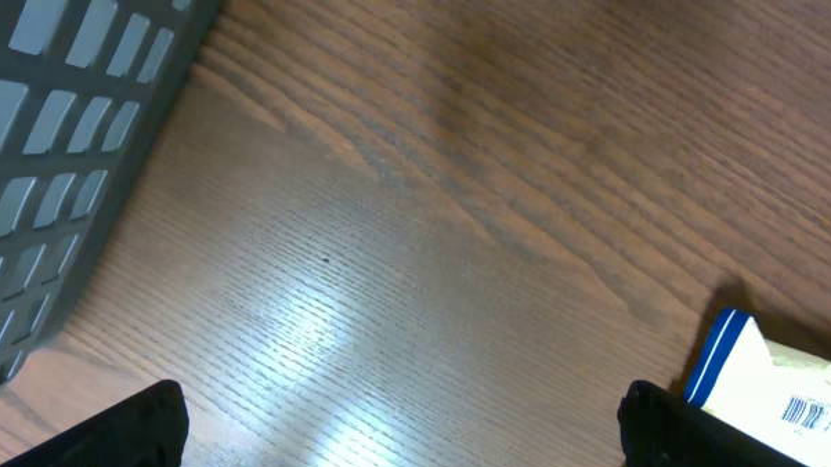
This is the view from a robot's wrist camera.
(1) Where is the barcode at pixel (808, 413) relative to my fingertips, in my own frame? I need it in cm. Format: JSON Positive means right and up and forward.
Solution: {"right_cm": 23.9, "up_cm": -12.7, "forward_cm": 12.0}
